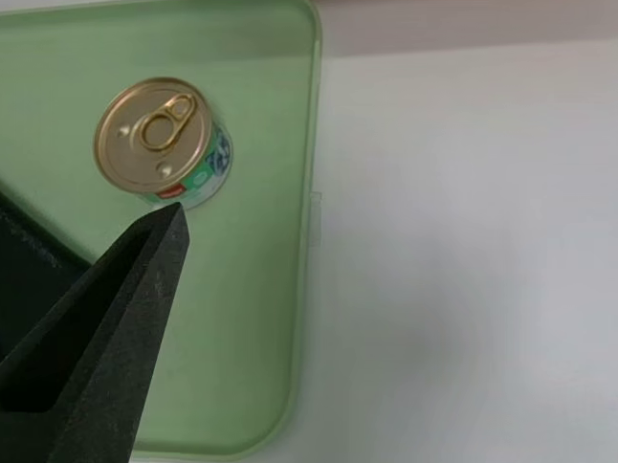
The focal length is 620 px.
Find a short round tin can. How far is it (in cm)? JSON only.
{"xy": [161, 137], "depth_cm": 32.3}
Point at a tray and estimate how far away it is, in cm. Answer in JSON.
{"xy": [0, 81], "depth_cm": 39.8}
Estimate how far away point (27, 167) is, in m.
0.374
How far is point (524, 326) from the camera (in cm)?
29.7
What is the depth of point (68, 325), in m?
0.090
